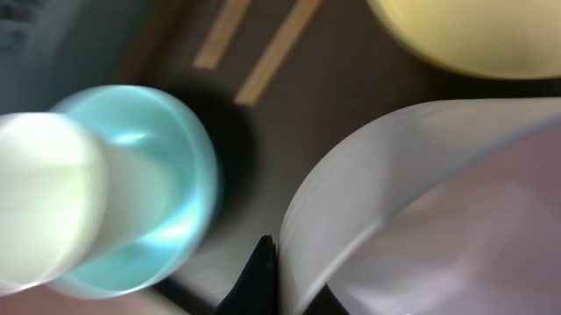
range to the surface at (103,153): 125mm
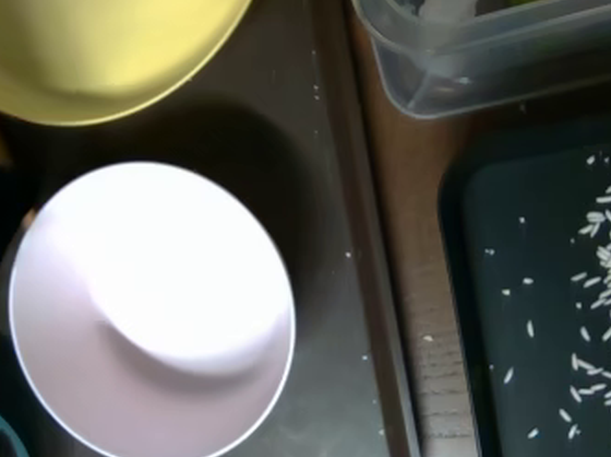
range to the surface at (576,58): 232mm
